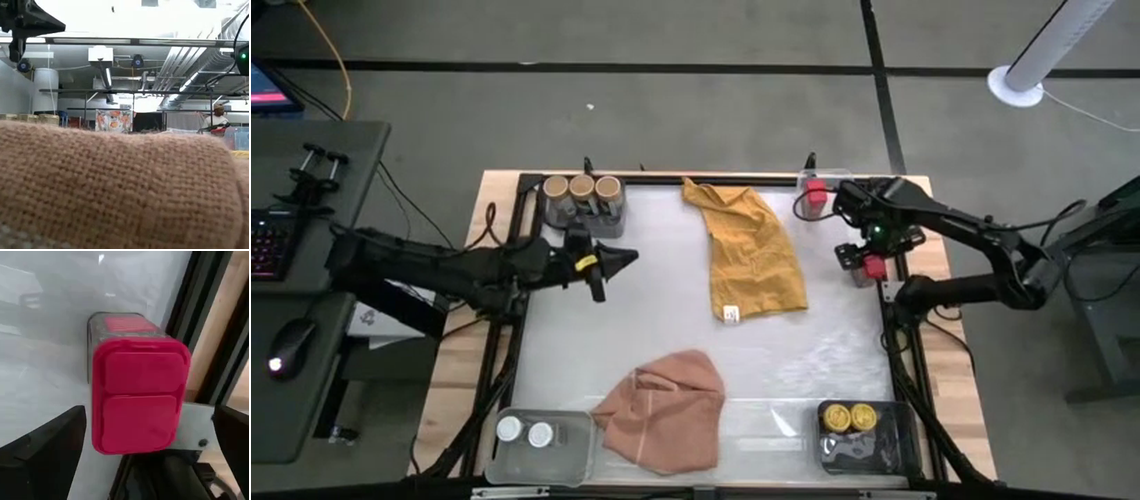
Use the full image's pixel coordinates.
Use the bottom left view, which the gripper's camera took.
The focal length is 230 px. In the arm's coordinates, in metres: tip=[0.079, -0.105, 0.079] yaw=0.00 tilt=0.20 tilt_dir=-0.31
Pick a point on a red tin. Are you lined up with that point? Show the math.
Red tin: at (137, 382)
Where the gripper would land: (148, 406)
Gap right in the image ≈ -0.007 m
Gap up in the image ≈ 0.014 m
Image right, in the arm's axes = (cos(yaw), sin(yaw)) = (cos(0.00), sin(0.00)) = (1.000, 0.000)
Image up, in the arm's axes = (-sin(yaw), cos(yaw)) = (0.000, 1.000)
Move = gap right × image right + gap up × image up = -0.007 × (1.000, 0.000) + 0.014 × (0.000, 1.000) = (-0.007, 0.014) m
New position = tip + move = (0.079, -0.105) + (-0.007, 0.014) = (0.072, -0.091) m
Distance to move = √((-0.007)² + 0.014²) = 0.016 m
Lined up (within 0.02 m)? 0.016 < 0.02, so yes
